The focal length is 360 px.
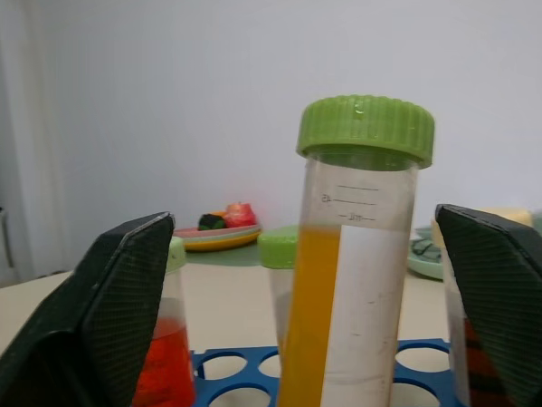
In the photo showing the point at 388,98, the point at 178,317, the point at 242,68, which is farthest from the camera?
the point at 242,68

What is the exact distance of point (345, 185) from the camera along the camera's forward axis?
88 millimetres

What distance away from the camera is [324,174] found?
0.297 feet

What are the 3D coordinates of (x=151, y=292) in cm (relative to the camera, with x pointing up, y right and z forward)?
(-2.0, -2.6, 7.9)

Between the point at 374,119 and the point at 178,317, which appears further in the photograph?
the point at 178,317

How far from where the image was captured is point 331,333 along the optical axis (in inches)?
3.51

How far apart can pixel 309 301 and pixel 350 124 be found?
4.6 centimetres

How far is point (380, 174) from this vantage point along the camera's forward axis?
0.087 m

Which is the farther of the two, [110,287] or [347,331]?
[347,331]

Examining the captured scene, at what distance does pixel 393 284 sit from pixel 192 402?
116 millimetres

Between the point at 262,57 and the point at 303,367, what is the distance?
777mm

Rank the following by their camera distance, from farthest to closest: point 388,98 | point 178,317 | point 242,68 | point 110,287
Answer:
1. point 242,68
2. point 178,317
3. point 388,98
4. point 110,287

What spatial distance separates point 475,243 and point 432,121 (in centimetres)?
3.4

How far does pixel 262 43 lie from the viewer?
777mm

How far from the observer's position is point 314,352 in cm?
9.1

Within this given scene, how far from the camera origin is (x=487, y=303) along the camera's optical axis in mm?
75

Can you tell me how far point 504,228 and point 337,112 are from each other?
0.044m

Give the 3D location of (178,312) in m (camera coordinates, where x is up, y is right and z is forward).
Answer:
(-0.047, -0.040, 0.156)

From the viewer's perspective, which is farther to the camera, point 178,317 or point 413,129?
point 178,317

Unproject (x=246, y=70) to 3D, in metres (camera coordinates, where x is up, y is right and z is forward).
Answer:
(0.297, -0.054, 0.794)

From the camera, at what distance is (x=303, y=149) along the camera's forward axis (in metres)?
0.095

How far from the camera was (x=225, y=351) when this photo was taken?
0.200 m
